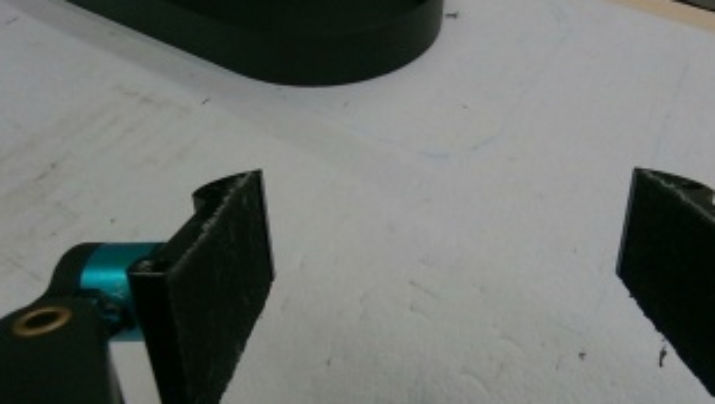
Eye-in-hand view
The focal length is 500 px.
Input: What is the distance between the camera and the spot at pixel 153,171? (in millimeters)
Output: about 231 mm
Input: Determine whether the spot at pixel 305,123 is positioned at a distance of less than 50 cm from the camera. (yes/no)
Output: yes
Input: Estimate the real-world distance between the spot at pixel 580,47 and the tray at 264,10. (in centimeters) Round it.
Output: about 20 cm
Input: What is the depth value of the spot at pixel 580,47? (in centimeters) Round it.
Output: about 29 cm
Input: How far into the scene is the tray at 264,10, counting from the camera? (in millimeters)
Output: about 328 mm
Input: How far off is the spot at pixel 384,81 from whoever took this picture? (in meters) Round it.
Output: about 0.27 m
